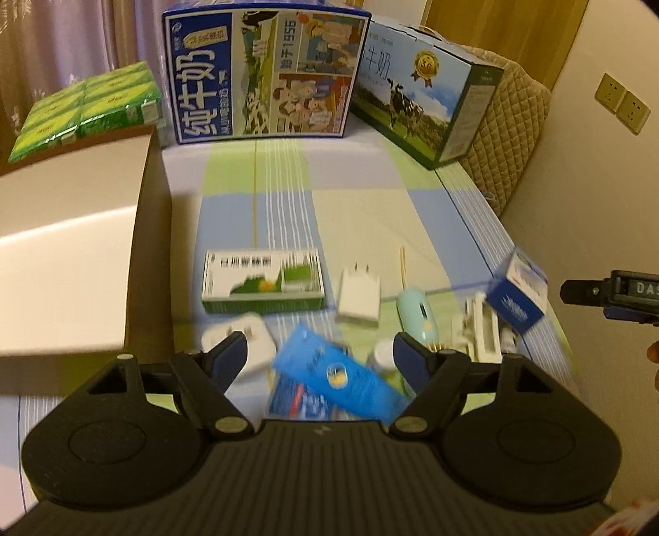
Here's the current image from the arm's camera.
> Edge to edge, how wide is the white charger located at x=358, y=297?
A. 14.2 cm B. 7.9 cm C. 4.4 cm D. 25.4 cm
C
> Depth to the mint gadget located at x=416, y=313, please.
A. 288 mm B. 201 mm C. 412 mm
A
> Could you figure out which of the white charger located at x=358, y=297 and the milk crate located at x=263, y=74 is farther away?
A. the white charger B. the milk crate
B
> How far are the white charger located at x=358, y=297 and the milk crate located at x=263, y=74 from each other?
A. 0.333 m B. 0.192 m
A
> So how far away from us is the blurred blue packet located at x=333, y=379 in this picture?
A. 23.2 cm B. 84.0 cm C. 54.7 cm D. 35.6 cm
A
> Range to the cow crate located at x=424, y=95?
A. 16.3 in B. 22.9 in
A
